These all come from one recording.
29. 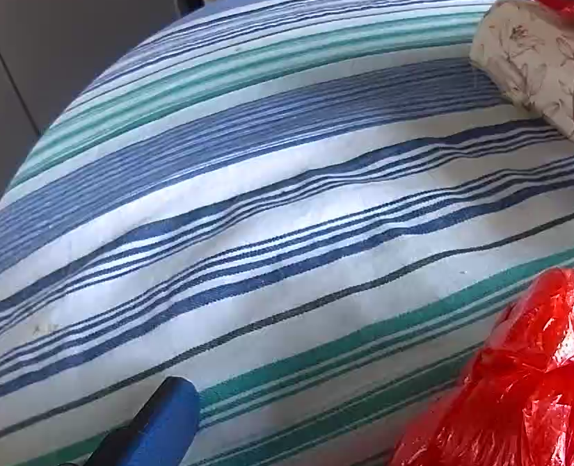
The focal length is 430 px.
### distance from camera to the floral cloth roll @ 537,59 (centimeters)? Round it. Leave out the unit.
15

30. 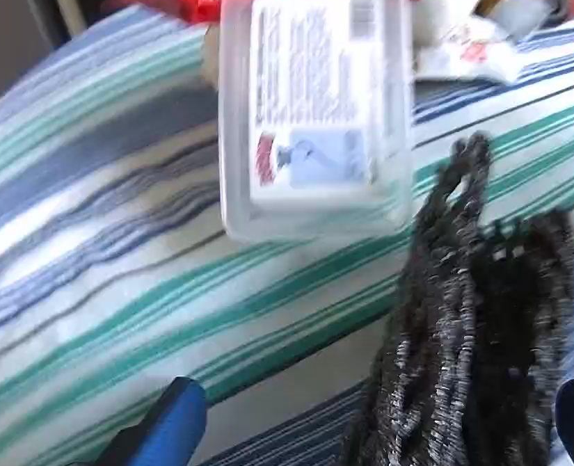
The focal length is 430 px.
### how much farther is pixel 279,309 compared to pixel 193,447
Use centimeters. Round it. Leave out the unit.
4

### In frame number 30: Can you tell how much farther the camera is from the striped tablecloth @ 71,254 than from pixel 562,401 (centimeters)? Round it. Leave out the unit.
9

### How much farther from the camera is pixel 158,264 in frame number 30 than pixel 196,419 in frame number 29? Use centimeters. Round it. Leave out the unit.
5

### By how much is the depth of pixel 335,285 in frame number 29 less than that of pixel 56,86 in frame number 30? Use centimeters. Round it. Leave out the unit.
16

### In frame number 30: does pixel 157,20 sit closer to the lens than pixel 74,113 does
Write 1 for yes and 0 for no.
0

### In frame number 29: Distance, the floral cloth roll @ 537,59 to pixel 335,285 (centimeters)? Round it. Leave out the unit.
13

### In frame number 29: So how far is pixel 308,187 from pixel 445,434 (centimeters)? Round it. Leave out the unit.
11

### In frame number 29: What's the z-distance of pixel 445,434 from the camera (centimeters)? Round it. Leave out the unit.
7

